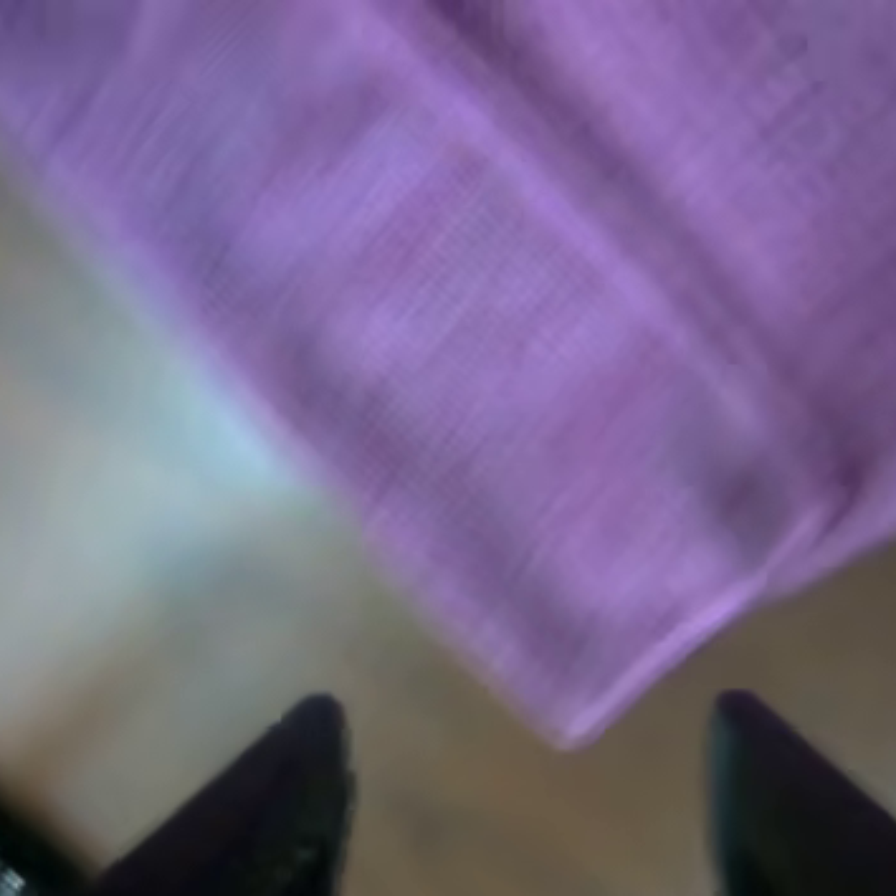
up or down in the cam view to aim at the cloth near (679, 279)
up
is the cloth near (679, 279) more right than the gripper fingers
yep
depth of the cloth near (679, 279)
13.7cm
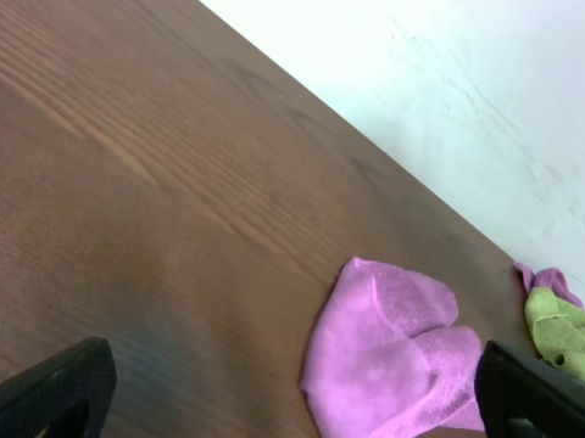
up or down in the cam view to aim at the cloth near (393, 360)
down
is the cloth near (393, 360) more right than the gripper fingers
yep
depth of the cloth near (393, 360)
31.2cm
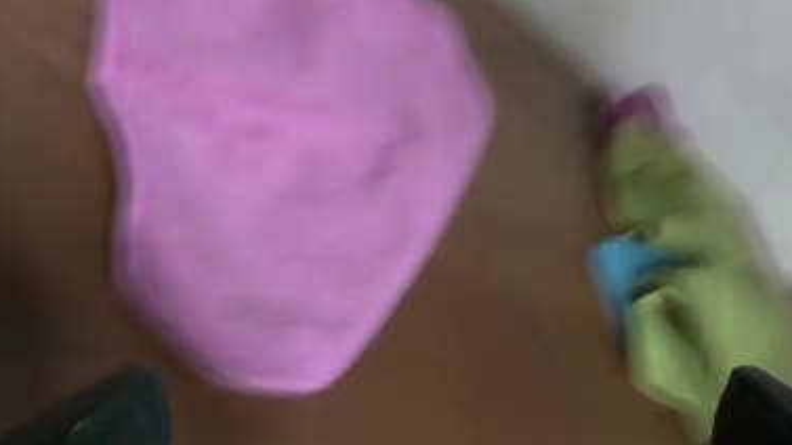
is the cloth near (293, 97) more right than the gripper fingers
nope
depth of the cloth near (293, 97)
35.4cm
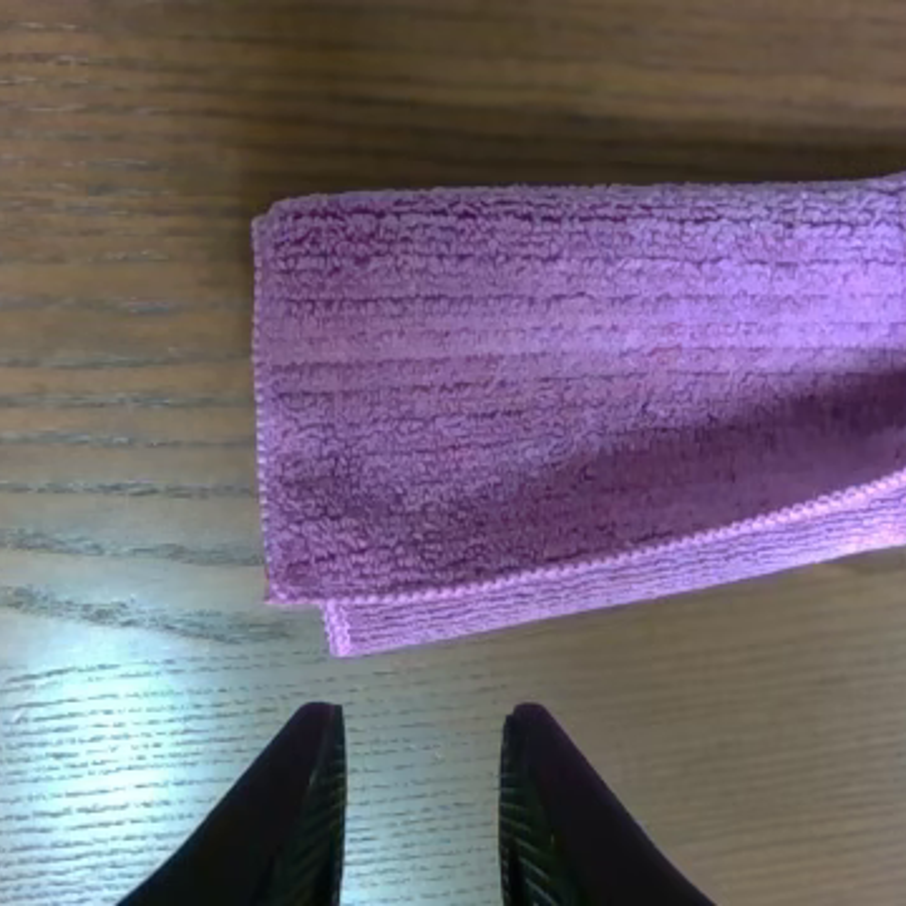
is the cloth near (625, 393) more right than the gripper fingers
yep
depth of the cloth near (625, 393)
18.8cm
